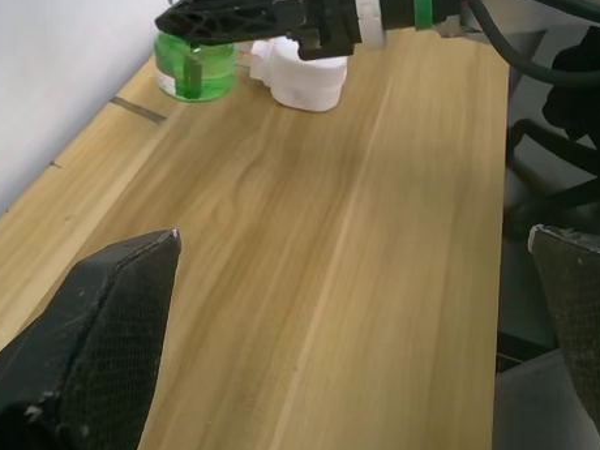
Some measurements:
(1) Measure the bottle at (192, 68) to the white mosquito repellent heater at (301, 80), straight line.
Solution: around 14.3 cm
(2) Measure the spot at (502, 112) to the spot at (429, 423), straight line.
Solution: around 28.0 cm
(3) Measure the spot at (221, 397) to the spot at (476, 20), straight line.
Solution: around 21.0 cm
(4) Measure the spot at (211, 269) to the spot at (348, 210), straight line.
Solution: around 9.5 cm
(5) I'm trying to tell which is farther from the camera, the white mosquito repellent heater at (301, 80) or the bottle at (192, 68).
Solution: the white mosquito repellent heater
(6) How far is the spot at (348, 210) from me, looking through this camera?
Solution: around 33.0 cm
